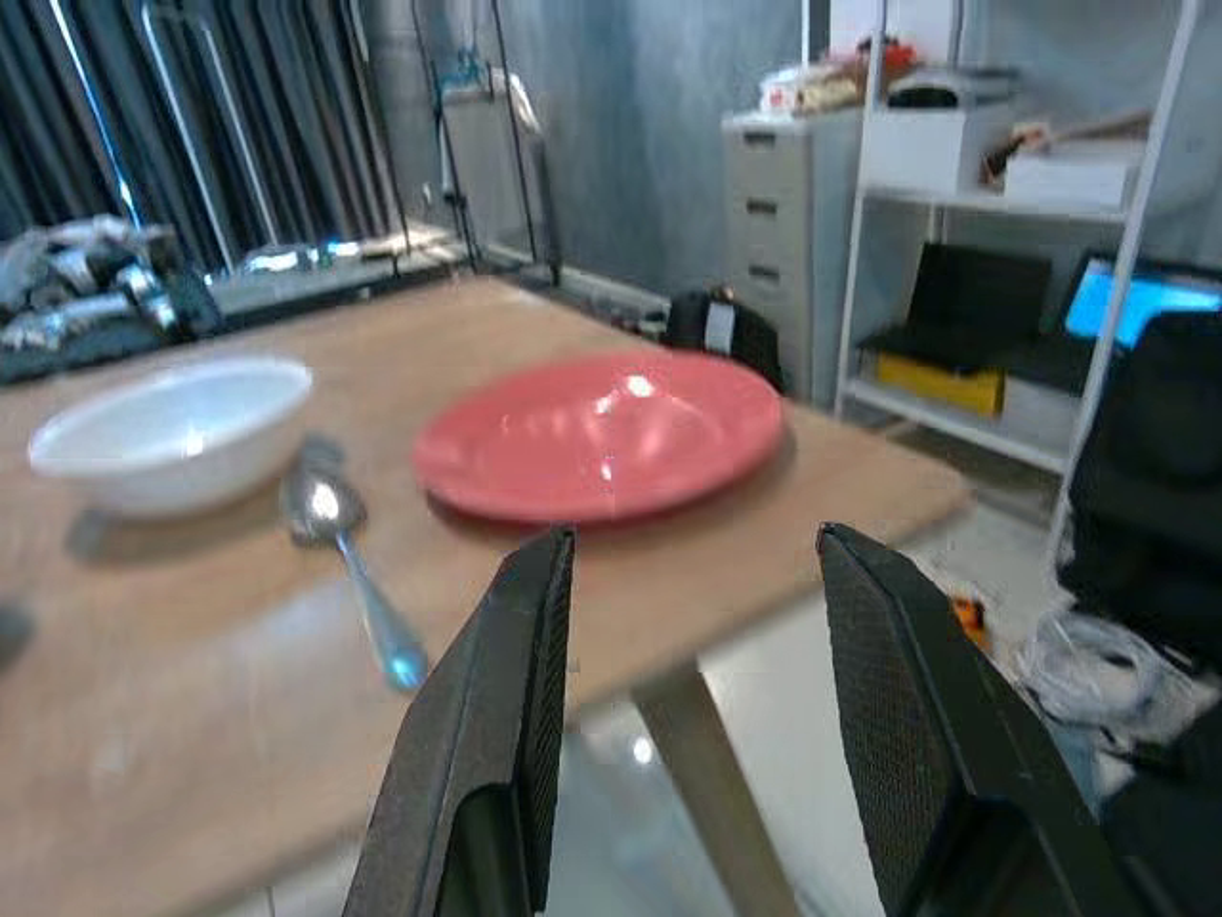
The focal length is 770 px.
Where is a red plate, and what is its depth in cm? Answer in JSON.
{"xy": [617, 434], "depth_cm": 44.1}
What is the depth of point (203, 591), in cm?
35.5
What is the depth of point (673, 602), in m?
0.304
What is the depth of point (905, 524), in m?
0.331
